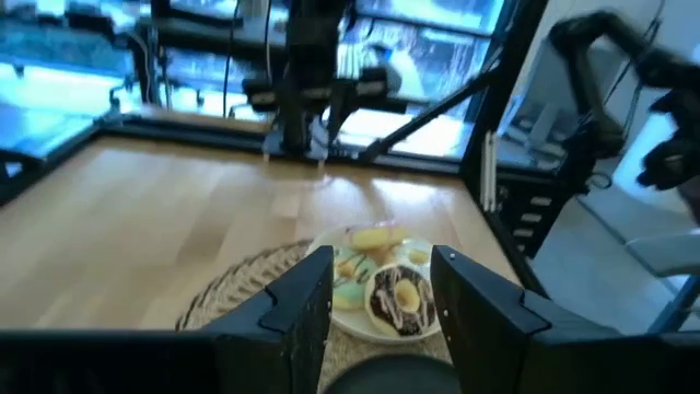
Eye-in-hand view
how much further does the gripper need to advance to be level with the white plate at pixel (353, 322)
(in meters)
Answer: Still 0.216 meters.
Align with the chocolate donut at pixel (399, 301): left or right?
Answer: Right, no doubt.
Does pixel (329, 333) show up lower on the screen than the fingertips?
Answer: Yes.
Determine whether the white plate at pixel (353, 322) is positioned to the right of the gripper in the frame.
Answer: No.
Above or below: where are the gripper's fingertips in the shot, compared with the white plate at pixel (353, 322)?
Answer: In the shot, the gripper's fingertips are above the white plate at pixel (353, 322).
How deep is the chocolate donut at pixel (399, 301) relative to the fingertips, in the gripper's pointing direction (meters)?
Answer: 0.221 meters from the fingertips.
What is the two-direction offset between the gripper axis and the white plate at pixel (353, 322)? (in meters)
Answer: The alignment correction needed for the white plate at pixel (353, 322) in the gripper's own frame is 0.011 meters to the left and 0.196 meters down.
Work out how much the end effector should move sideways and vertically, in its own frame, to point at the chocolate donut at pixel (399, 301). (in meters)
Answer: The gripper should go 0.038 meters to the right and 0.173 meters down.
